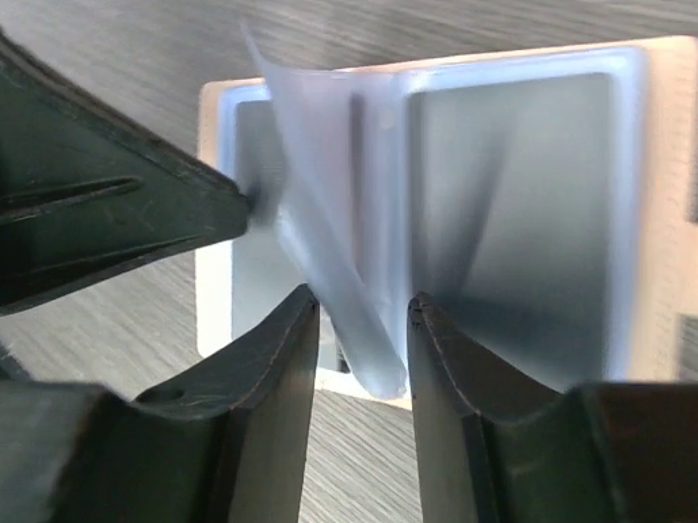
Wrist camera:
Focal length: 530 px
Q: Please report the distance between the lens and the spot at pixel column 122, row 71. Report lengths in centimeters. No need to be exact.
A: 23
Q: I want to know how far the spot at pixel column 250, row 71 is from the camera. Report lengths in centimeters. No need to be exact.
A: 18
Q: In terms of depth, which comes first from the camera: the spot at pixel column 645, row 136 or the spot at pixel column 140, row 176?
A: spot at pixel column 645, row 136
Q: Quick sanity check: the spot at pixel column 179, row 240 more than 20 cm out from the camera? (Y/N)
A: N
